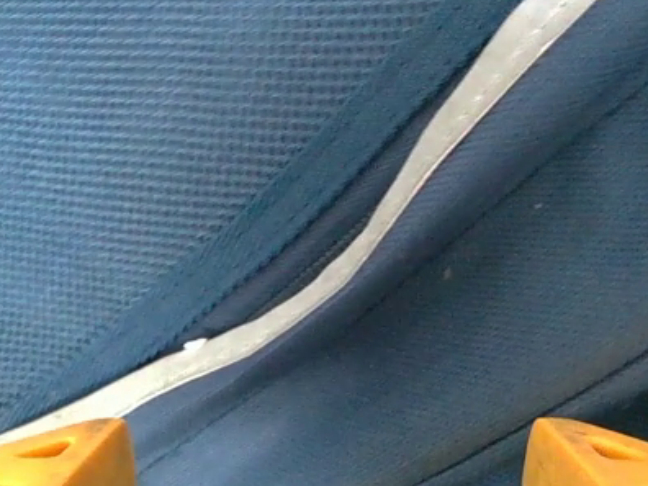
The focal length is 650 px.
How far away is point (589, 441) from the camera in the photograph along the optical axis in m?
0.08

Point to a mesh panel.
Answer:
(135, 74)

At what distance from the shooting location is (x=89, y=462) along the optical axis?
0.264 ft

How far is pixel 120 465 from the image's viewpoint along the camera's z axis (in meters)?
0.09

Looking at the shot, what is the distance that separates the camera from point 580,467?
0.08 metres

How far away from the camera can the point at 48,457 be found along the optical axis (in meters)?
0.08

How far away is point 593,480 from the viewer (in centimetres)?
7.4
